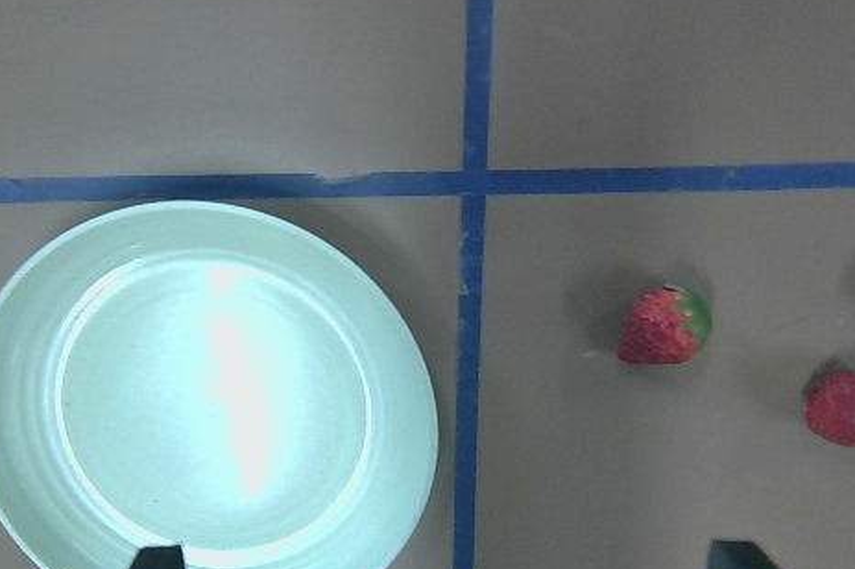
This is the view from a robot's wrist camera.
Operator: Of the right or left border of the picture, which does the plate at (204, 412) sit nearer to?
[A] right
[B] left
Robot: B
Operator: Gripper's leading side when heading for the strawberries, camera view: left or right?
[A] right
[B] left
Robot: A
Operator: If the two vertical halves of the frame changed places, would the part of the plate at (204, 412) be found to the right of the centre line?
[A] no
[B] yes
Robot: B
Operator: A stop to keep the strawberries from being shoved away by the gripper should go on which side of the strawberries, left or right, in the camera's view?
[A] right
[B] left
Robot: A
